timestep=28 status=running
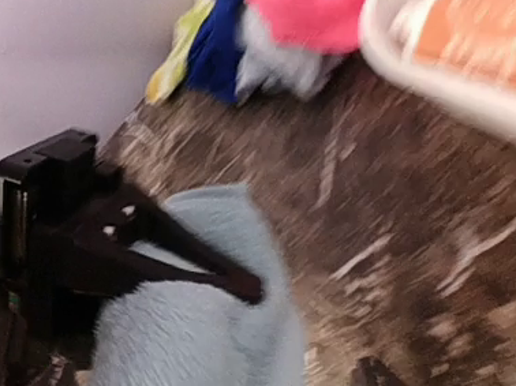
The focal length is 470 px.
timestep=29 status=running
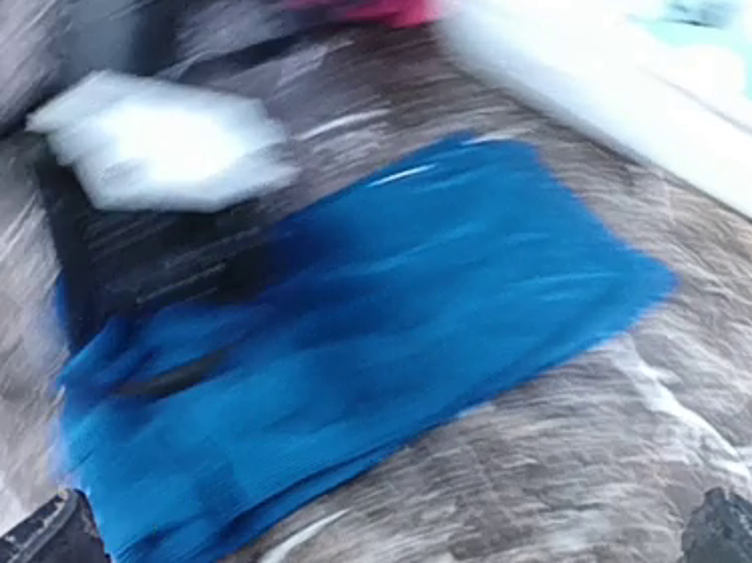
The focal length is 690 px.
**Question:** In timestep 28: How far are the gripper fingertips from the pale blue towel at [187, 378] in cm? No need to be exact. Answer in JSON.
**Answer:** {"estimate_cm": 4}

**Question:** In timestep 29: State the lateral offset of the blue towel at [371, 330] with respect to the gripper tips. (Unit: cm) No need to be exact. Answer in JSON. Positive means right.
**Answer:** {"right_cm": -1}

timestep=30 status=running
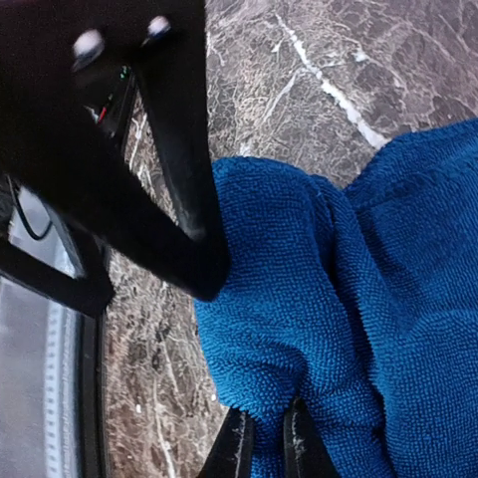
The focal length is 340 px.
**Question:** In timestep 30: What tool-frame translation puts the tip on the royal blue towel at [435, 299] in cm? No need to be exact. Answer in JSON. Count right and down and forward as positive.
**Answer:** {"right_cm": 5, "down_cm": -3, "forward_cm": 2}

